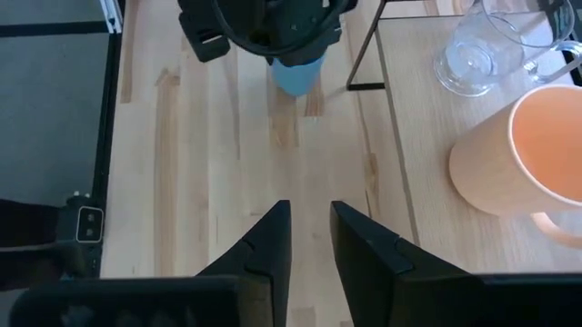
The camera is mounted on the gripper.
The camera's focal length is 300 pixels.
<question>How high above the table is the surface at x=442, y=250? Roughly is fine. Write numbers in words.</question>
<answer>Fifteen centimetres.</answer>
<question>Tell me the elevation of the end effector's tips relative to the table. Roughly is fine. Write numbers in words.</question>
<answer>Thirty centimetres.</answer>
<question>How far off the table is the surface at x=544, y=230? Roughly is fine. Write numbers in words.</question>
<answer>Sixteen centimetres.</answer>
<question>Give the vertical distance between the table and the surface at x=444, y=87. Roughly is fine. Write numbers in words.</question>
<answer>Fifteen centimetres.</answer>
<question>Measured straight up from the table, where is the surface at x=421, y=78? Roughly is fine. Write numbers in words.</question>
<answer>Fifteen centimetres.</answer>
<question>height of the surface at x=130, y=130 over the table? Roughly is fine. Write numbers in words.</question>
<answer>Zero centimetres.</answer>
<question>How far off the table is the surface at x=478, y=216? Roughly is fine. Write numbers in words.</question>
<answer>Fifteen centimetres.</answer>
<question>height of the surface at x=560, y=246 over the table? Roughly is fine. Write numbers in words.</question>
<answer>Fifteen centimetres.</answer>
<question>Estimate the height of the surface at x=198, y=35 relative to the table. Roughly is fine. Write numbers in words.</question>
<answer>Eighteen centimetres.</answer>
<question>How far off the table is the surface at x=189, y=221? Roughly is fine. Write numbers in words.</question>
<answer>Zero centimetres.</answer>
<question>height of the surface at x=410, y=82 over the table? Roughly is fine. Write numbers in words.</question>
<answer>Fifteen centimetres.</answer>
